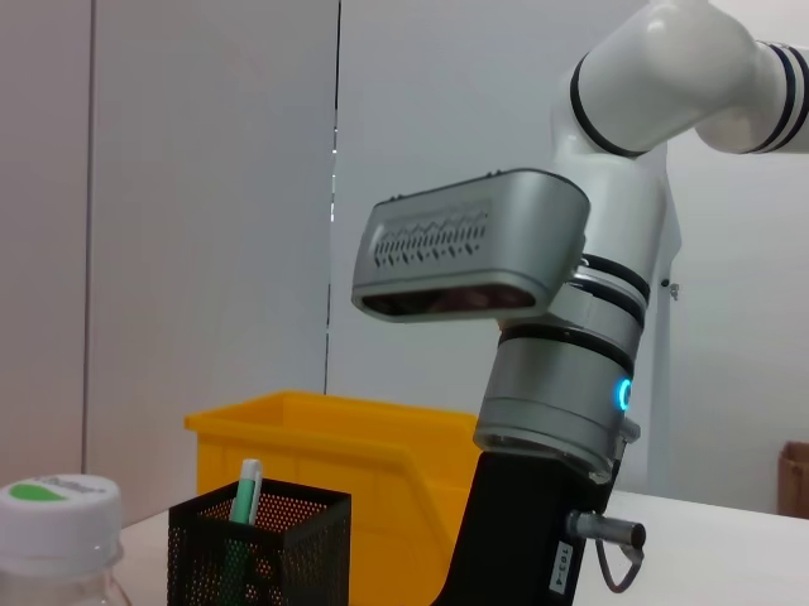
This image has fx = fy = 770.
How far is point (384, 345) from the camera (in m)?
0.97
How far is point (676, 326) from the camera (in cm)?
264.8
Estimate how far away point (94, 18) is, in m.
0.62
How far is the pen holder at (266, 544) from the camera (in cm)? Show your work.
True span: about 9.6 cm
Edge pixels: (168, 542), (349, 542)
Span in the image = 349 - 168 = 181 px
Distance = focal length * true span / span in the image = 770 * 9.6 / 181 = 40.8 cm
